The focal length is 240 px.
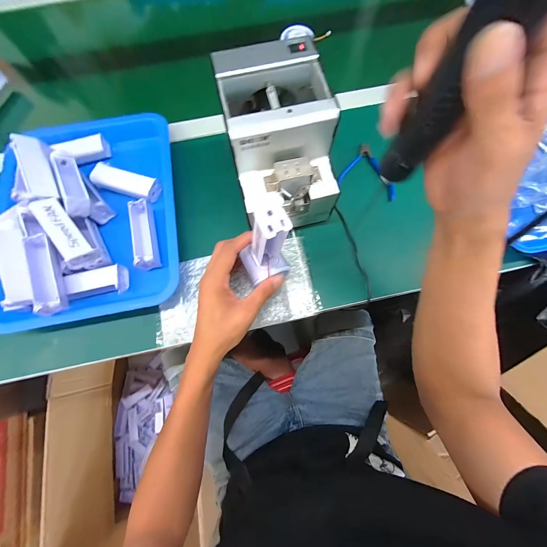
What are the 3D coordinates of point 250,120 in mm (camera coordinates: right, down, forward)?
(-25, -165, 260)

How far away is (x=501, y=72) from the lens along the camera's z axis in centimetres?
12.5

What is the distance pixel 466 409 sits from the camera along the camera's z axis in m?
0.26

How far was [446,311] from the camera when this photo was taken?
0.820 ft

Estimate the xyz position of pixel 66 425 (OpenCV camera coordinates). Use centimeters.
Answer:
(-53.8, 39.5, 63.1)

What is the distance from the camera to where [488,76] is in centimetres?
12.7

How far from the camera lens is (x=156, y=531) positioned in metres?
0.26

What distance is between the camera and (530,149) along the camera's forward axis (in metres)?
0.16

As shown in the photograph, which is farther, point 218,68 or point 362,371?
point 362,371

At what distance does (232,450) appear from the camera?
41.8cm

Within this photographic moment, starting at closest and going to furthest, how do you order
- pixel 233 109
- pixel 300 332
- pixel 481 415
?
pixel 481 415 → pixel 233 109 → pixel 300 332

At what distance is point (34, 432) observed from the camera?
66.3cm

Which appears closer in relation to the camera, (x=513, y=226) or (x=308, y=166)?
(x=308, y=166)

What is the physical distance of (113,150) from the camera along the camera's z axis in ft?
1.41

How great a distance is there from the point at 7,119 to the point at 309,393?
858mm

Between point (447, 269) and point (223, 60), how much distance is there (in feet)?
1.10

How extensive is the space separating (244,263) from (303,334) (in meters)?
0.75

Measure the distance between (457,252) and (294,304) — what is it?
0.20 metres

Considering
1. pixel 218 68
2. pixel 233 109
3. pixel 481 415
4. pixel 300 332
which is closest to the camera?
pixel 481 415

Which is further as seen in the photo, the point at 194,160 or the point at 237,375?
the point at 237,375

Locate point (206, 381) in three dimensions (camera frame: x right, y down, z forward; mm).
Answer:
(-79, 127, 285)

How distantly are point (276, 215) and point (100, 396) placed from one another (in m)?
0.84

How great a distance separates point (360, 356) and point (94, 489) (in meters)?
0.80
